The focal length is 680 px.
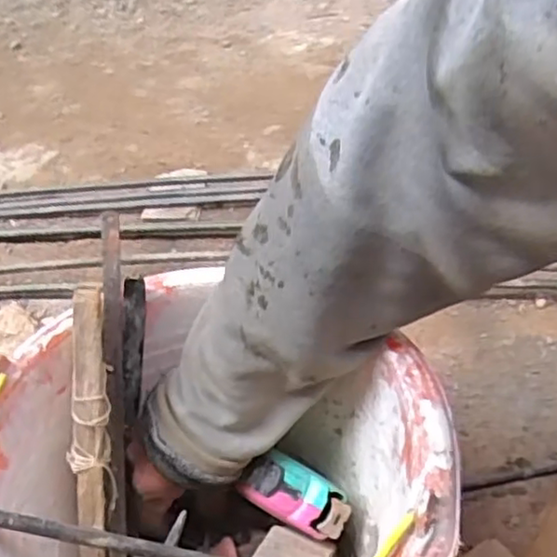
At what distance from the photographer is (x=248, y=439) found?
440mm

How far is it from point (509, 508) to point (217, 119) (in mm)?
661

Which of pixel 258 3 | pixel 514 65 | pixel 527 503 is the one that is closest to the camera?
pixel 514 65

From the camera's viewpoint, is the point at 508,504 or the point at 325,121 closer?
the point at 325,121

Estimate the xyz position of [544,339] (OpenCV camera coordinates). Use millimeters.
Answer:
(255, 59, 663)

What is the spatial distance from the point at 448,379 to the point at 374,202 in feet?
1.115

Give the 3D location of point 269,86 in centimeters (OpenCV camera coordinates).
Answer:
(-1.4, -29.0, 104.2)

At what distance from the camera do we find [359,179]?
330 mm

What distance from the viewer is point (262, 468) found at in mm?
455

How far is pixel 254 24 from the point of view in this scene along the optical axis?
3.859 ft

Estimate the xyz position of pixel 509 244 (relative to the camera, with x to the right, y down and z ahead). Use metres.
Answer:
(0.114, -0.017, 0.344)

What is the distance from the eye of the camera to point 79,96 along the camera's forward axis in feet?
3.317

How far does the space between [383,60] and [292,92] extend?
729mm

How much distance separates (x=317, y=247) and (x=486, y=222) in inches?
3.30

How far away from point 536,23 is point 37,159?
2.478 feet

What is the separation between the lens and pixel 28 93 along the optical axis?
1029 mm

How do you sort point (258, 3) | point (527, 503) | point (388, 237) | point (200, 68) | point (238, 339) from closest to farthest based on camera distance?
point (388, 237) < point (238, 339) < point (527, 503) < point (200, 68) < point (258, 3)

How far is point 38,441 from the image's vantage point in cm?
43.0

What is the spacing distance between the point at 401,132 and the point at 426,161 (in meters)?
0.017

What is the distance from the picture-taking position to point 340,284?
1.204 feet

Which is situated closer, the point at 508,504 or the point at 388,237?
the point at 388,237

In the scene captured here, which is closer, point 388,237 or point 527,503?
point 388,237

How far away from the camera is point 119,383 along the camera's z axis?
1.511 ft
